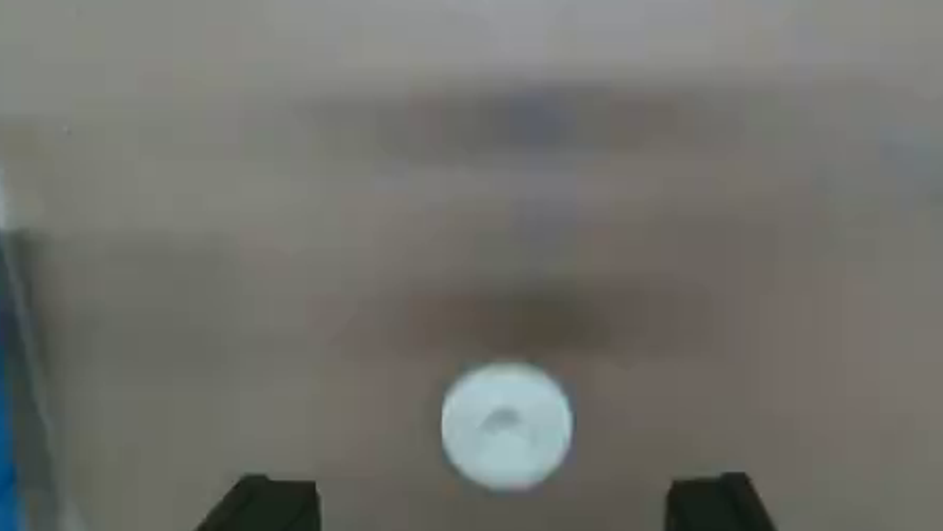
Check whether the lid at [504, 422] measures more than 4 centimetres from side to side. yep
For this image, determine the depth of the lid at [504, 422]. 37.7 centimetres
